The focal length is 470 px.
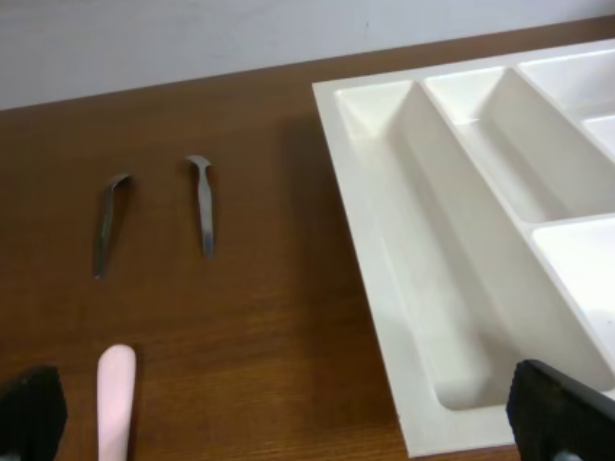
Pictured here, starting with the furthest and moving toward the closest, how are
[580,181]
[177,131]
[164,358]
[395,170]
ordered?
[177,131] > [395,170] > [580,181] > [164,358]

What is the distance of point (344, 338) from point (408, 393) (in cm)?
9.1

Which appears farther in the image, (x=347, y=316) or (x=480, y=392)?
(x=347, y=316)

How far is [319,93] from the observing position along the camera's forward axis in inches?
16.17

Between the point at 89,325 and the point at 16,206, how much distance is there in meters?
0.181

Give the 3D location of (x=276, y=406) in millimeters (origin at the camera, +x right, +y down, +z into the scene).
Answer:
(-17, 94, 251)

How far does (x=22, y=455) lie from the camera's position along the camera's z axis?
0.081 meters

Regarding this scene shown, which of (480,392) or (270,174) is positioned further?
(270,174)

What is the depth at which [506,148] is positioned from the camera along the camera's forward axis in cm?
40.4

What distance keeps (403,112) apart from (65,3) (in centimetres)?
39.5

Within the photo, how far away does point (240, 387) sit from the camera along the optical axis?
26.1 cm

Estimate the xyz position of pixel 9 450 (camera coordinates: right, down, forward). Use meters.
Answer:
(-0.050, 0.037, 0.077)

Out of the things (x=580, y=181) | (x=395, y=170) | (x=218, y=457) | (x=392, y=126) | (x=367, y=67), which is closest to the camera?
(x=218, y=457)

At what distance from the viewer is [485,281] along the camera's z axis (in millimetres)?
294

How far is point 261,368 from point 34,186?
310mm

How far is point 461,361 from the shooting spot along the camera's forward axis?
0.263 m

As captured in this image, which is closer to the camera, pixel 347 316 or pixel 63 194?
pixel 347 316

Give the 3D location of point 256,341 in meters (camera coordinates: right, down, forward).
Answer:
(-0.031, 0.066, 0.283)

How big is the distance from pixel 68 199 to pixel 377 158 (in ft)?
0.908

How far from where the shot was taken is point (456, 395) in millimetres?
250

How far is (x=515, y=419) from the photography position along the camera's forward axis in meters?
0.097

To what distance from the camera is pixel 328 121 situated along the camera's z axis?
1.213 ft

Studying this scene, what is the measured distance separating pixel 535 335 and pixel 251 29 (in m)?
0.465
